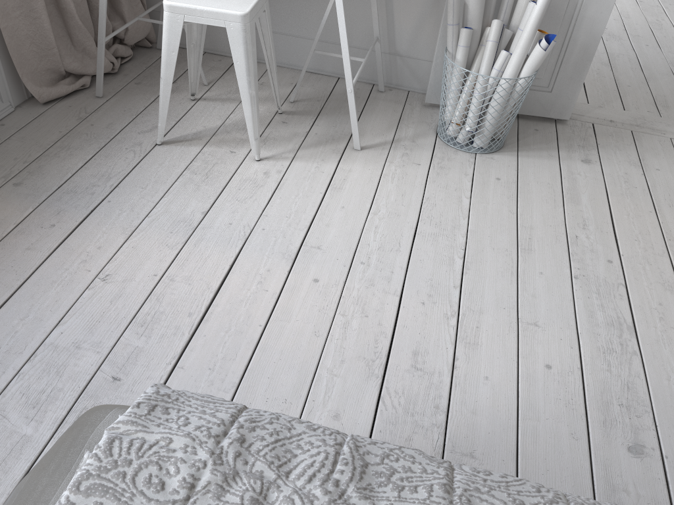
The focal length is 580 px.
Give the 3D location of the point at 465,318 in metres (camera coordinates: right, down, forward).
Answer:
(0.37, 0.20, 1.70)

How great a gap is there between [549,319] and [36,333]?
1429mm

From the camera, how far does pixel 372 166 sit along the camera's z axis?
2274 millimetres

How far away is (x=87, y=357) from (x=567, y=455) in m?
1.21

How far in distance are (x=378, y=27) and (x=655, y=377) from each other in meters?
1.80

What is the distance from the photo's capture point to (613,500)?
1318 mm

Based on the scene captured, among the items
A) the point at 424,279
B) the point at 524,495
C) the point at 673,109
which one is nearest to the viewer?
the point at 524,495

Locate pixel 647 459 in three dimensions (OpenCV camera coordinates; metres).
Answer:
(0.75, 0.50, 1.41)

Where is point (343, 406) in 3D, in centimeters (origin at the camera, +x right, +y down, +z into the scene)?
(2, 39, 144)

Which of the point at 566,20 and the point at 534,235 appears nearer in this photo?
the point at 534,235

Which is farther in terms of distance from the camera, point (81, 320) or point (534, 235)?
point (534, 235)

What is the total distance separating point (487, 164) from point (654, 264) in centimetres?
72

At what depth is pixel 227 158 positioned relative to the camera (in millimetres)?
2223

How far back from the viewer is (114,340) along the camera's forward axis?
1.52 m

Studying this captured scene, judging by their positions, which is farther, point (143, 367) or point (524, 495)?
point (143, 367)

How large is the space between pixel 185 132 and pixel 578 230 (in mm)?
1544

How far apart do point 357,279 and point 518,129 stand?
50.8 inches

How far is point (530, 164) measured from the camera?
94.5 inches

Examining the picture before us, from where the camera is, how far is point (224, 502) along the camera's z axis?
638 millimetres

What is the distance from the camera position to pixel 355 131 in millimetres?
2306

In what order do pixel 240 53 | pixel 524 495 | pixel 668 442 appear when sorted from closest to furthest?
pixel 524 495, pixel 668 442, pixel 240 53

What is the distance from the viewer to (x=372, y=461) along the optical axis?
28.2 inches

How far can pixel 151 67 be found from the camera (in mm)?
2752
